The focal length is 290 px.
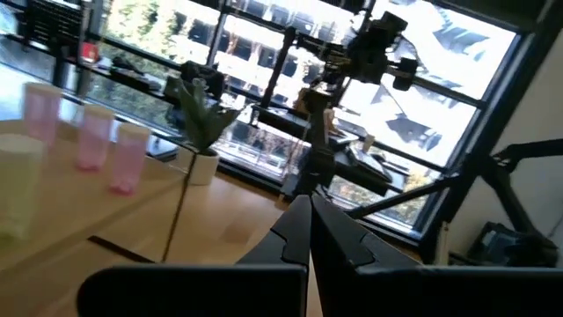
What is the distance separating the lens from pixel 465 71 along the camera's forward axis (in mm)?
2560

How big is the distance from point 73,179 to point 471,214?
9.715ft

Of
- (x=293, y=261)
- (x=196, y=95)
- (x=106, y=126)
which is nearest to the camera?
(x=293, y=261)

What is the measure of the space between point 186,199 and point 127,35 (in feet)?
10.584

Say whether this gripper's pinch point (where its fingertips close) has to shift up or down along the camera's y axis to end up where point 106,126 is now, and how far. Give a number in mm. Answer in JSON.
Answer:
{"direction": "up", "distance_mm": 52}

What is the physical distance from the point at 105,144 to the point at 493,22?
315.8cm

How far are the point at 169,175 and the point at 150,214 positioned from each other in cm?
21.1

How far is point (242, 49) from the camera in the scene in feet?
10.116

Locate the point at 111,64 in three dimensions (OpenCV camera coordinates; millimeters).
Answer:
(-1384, -772, 2258)

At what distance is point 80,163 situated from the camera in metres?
0.274

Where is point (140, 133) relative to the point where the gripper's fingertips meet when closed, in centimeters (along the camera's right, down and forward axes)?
(-13.8, -4.4, 14.2)

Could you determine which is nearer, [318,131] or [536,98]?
[318,131]

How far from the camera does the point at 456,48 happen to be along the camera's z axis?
2518 millimetres

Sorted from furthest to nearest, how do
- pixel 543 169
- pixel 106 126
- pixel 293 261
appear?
pixel 543 169 > pixel 106 126 > pixel 293 261

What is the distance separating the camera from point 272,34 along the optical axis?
3008 mm

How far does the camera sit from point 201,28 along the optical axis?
3049 millimetres

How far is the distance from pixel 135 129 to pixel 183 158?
0.436 meters

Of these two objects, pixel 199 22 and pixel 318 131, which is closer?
pixel 318 131

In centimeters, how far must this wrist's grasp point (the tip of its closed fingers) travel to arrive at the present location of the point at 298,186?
68.5

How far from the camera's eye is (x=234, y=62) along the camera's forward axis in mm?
3119

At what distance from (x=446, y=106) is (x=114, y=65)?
287.9 centimetres

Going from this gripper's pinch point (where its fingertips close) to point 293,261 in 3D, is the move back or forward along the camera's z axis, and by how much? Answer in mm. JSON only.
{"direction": "back", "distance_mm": 49}

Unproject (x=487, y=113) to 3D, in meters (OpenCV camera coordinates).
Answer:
(1.813, -0.427, 2.508)

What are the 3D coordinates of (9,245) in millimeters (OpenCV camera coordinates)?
(-164, 50, 168)

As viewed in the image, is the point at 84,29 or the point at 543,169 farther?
the point at 543,169

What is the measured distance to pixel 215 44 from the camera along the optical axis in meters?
3.082

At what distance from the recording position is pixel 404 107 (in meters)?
2.604
